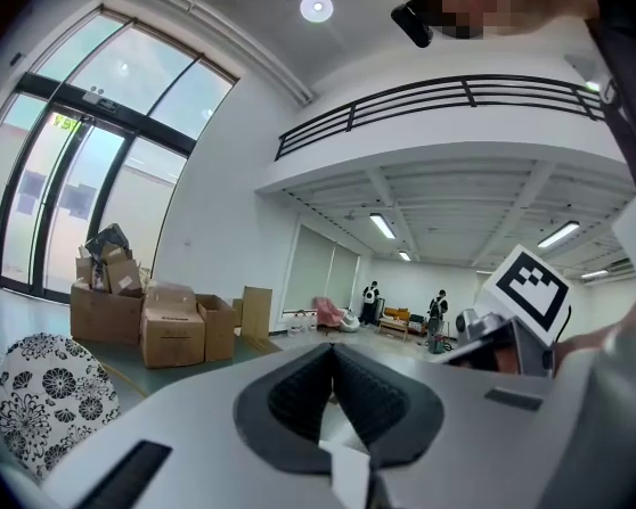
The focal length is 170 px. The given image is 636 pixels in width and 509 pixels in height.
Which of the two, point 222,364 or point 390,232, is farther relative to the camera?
point 390,232

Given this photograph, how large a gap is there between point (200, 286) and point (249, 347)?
1.134 m

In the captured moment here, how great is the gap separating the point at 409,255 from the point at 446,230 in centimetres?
238.8

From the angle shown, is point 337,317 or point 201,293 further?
point 337,317

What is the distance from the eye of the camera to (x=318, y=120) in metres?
2.441

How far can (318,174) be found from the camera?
6.724 feet

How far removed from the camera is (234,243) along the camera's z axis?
8.631 feet

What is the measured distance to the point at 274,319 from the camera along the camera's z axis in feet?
10.840

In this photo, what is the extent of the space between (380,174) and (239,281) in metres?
2.653

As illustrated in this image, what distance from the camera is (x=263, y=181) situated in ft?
8.773

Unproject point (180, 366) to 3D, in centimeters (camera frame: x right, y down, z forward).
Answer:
(-127.5, 101.0, 117.0)

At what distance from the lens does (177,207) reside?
1957mm

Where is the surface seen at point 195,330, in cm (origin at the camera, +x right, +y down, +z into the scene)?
(-113.6, 69.3, 132.3)

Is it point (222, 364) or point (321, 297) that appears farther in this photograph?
point (321, 297)

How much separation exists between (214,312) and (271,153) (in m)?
2.913

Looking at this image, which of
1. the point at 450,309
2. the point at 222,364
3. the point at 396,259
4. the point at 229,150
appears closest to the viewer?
the point at 222,364

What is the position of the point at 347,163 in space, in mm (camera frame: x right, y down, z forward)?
(305, -984, 1719)

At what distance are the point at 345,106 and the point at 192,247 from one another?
3.016 m

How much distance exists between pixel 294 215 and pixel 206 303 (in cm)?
236.2

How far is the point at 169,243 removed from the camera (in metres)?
1.910

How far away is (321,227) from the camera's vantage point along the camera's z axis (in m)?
4.373

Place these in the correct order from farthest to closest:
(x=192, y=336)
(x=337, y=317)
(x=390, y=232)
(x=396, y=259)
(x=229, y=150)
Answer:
(x=396, y=259) > (x=337, y=317) > (x=390, y=232) > (x=229, y=150) > (x=192, y=336)

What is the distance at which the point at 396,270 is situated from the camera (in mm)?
6403
